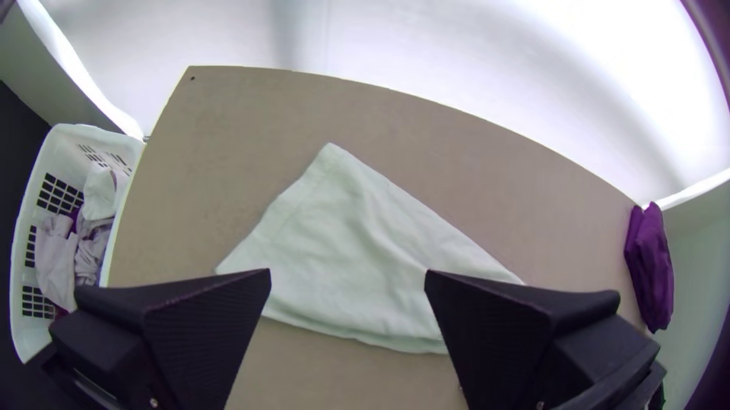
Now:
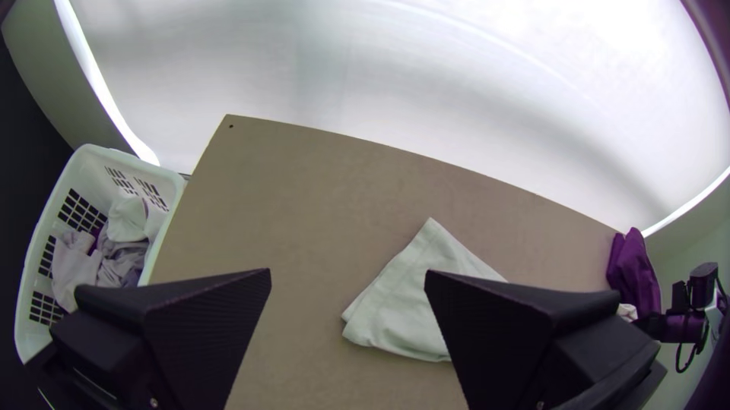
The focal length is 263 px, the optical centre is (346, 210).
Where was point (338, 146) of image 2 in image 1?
[314, 89]
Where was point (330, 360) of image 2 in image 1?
[304, 352]
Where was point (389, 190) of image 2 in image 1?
[378, 139]
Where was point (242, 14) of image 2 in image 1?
out of view
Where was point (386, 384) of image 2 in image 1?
[372, 381]
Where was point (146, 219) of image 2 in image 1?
[115, 192]
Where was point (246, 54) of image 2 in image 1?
out of view
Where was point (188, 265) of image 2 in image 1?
[145, 243]
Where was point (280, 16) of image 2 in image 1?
out of view
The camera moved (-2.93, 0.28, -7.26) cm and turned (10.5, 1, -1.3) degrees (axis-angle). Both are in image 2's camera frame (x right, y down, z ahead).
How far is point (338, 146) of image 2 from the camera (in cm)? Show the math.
In image 1: (314, 89)
Lens distortion: too large to triangulate
Depth by eye ≈ 39.7 cm
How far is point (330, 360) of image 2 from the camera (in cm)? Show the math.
In image 1: (304, 352)
Lens distortion: too large to triangulate
Depth by eye ≈ 27.0 cm
